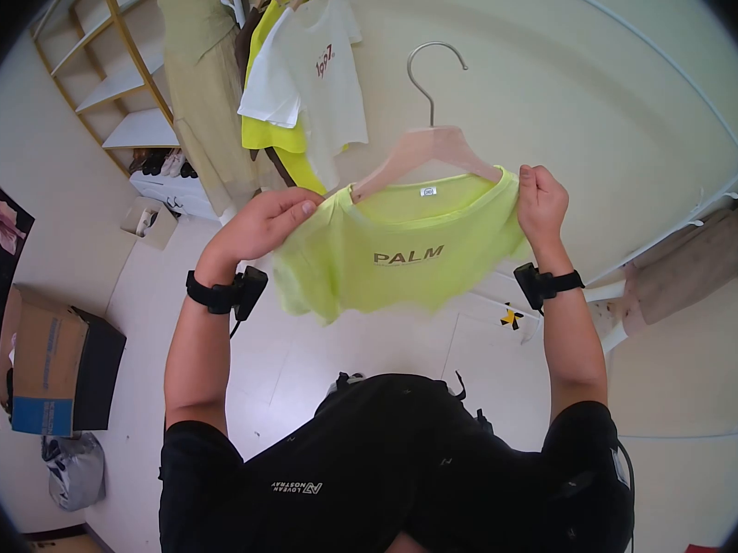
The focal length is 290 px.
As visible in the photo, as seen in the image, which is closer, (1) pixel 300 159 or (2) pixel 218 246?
(2) pixel 218 246

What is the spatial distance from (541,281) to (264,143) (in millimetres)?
660

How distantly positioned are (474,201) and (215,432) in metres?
0.422

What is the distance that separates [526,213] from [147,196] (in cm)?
212.7

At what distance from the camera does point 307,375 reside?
135.4 centimetres

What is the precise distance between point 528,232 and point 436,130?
188 millimetres

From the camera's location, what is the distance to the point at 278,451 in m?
0.265

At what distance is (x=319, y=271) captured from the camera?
15.95 inches

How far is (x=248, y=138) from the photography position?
1.906ft

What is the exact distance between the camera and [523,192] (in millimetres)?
301

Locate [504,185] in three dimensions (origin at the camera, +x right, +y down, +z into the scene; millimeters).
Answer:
(163, -112, 304)

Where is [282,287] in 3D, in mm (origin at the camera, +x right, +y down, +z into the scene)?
(-133, 16, 425)

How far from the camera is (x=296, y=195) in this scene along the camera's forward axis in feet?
1.018

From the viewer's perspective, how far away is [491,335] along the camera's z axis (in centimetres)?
142.0

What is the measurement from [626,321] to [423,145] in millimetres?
1419

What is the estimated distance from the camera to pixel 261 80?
443 millimetres

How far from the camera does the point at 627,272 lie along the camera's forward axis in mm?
1044

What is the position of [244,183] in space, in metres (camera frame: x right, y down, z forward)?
(-0.507, -0.382, 1.038)

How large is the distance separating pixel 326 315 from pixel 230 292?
0.206 meters
